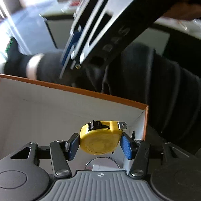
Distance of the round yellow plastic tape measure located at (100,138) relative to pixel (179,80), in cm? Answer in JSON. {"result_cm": 17.8}
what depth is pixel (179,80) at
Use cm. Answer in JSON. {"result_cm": 19.5}
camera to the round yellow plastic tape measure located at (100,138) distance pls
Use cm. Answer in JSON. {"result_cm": 11.6}
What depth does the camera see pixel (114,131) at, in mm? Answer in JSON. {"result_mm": 114}
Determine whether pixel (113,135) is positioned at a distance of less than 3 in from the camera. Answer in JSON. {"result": false}
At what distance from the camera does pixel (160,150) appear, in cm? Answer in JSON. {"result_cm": 8.2}
